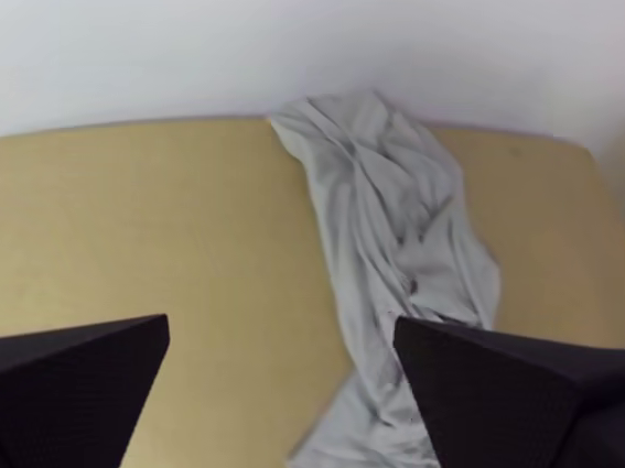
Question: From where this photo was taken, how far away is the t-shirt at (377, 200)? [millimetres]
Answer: I'd estimate 435 mm.

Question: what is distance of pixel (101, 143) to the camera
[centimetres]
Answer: Close to 39.9 cm.

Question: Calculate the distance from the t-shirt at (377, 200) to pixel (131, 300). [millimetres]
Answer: Just about 286 mm.

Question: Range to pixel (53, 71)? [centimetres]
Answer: Estimated at 32.3 cm.

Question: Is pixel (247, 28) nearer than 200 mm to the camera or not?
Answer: No

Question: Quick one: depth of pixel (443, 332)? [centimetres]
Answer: Its depth is about 8.4 cm.

